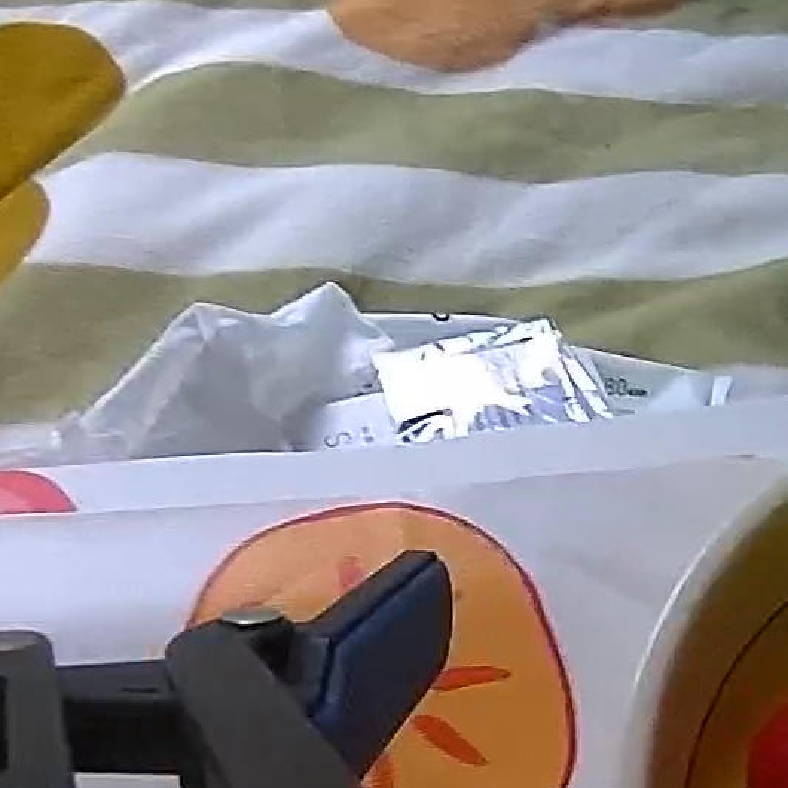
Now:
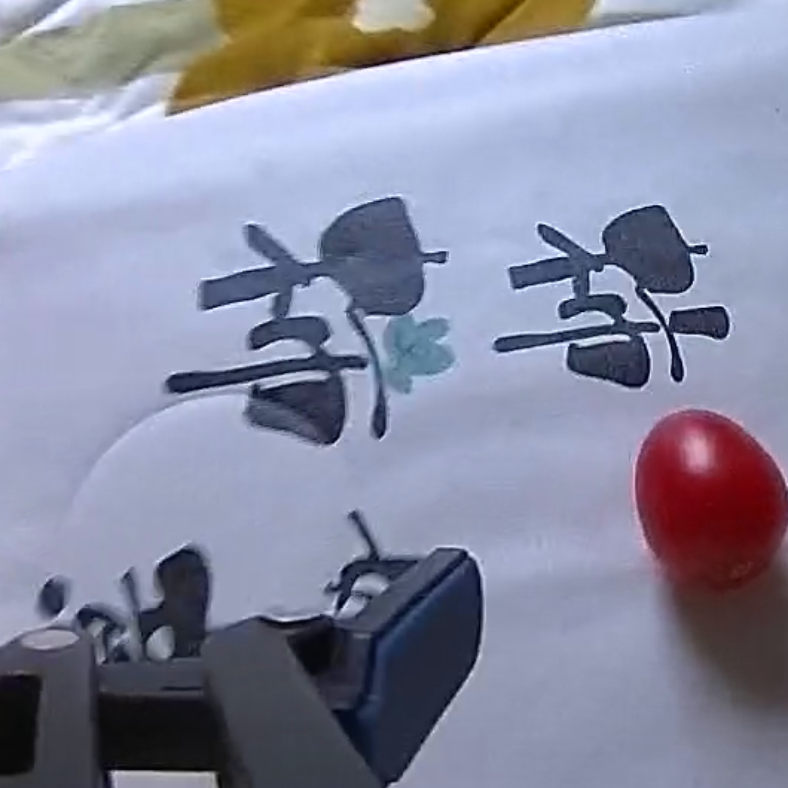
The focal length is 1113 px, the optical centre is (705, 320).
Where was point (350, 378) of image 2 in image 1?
out of view
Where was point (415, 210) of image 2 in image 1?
out of view
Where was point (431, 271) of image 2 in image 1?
out of view
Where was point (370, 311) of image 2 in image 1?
out of view
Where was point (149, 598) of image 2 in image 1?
out of view
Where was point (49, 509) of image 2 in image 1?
out of view
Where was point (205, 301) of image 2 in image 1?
out of view
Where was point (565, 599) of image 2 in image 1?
out of view
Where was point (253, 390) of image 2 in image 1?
out of view
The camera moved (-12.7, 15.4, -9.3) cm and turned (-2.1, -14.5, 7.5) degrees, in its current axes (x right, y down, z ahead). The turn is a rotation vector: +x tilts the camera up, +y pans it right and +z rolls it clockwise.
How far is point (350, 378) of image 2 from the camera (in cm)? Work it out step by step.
Same point in image 1: out of view, so can't triangulate
Depth ~ 24.5 cm
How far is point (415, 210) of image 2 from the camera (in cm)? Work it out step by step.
Same point in image 1: out of view, so can't triangulate
Depth ~ 27.6 cm
